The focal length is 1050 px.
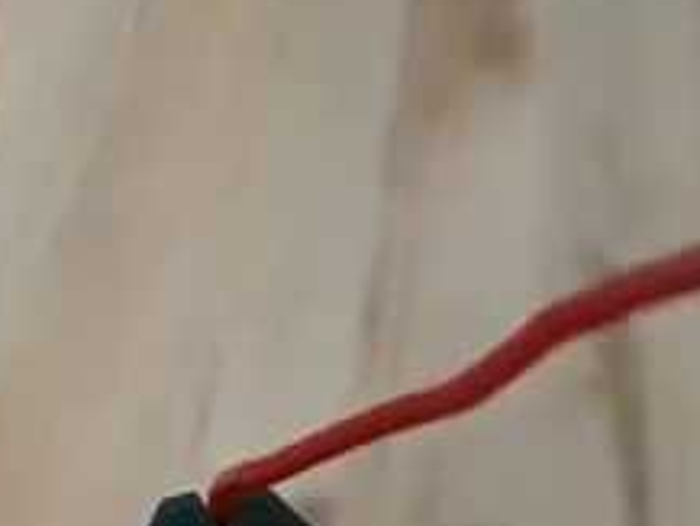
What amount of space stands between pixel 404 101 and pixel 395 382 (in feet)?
0.363

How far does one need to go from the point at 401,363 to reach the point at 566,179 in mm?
88

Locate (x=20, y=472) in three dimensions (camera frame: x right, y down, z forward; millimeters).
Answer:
(-78, 50, 239)

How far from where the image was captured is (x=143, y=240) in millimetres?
295

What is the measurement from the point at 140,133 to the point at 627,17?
0.173 m

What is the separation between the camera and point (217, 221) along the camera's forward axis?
30.3 centimetres

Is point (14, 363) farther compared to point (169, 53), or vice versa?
point (169, 53)

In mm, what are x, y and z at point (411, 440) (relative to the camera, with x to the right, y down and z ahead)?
(14, 44, 262)

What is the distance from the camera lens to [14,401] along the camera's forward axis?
252 mm

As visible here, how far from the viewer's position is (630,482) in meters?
0.262

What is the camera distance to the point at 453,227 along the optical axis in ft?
1.025

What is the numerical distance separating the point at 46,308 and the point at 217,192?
0.065 meters

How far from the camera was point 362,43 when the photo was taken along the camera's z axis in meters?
0.367

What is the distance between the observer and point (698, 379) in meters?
0.286

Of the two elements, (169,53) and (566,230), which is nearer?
(566,230)

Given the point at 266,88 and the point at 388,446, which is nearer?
the point at 388,446

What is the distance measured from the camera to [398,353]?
279 mm

